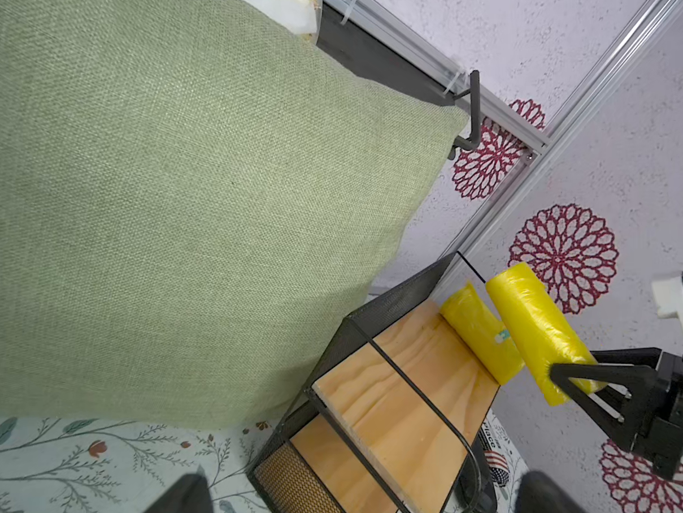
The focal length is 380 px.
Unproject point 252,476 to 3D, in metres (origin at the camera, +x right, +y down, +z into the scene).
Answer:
(-0.097, 0.229, 0.418)

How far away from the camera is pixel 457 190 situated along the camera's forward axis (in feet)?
2.396

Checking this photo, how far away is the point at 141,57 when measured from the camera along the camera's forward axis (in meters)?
0.228

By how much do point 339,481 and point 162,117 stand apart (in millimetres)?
405

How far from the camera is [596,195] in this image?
68.1cm

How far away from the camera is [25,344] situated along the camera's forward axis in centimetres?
29.0

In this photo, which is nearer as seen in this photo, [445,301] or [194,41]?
[194,41]

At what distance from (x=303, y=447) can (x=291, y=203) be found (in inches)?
11.79

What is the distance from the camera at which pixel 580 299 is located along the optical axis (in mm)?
687

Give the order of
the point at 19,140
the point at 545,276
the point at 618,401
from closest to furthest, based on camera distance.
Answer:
the point at 19,140 < the point at 618,401 < the point at 545,276

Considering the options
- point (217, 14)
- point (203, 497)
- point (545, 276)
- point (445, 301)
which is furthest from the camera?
point (545, 276)

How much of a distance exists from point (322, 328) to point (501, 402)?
0.600 meters

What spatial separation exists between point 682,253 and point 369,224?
567mm

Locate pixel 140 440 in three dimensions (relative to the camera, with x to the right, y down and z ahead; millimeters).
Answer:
(-205, 178, 400)

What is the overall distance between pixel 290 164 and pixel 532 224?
657mm

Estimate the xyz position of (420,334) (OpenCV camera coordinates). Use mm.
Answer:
(102, 95, 479)

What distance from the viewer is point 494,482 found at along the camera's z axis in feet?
1.903

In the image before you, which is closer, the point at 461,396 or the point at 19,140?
the point at 19,140

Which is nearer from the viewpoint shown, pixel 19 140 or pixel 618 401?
pixel 19 140

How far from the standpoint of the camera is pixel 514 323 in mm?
356

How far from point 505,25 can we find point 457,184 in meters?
0.250

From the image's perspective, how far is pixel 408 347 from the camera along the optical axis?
44.5 cm

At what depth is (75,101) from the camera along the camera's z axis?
22.5 centimetres
